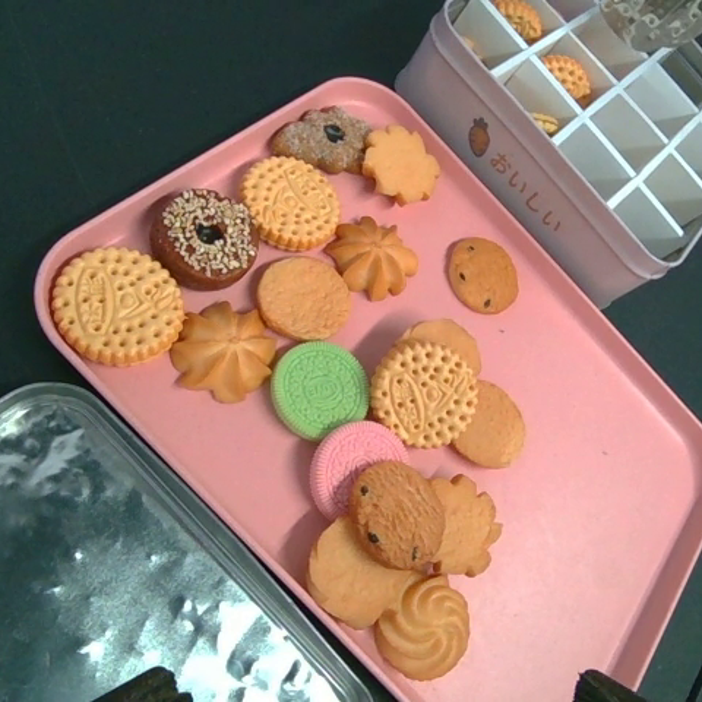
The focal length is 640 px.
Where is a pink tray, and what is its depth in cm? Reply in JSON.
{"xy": [606, 496], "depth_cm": 32.3}
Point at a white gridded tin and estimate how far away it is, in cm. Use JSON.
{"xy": [614, 189], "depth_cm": 34.3}
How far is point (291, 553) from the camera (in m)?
0.25
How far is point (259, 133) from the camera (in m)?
0.30
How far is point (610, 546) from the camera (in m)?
0.31
